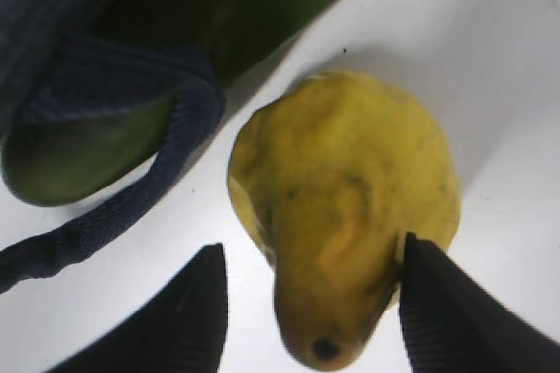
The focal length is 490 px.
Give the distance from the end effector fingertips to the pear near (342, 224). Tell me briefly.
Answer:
The pear near (342, 224) lies roughly 18 millimetres from the fingertips.
